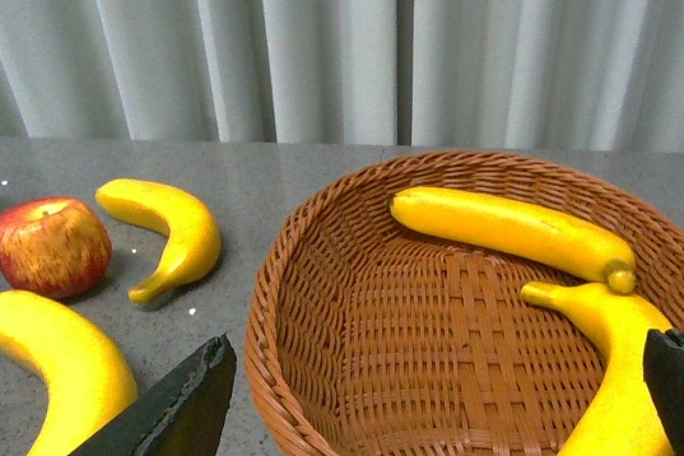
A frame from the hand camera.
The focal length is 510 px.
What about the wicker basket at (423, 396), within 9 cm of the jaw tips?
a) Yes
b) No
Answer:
b
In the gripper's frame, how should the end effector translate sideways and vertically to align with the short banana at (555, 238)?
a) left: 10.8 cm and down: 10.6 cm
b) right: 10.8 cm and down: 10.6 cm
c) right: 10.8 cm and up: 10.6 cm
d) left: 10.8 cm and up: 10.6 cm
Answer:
b
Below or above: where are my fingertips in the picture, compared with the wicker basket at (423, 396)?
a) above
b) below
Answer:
a
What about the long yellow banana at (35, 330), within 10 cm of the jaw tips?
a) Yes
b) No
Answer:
b
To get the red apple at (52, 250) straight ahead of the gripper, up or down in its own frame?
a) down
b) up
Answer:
a
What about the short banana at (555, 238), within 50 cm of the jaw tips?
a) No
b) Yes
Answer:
b
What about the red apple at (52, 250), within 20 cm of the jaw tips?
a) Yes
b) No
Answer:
b
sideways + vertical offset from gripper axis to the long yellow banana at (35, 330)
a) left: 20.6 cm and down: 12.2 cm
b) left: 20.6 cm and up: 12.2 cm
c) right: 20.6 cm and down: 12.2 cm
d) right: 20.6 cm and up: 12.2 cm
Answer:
a
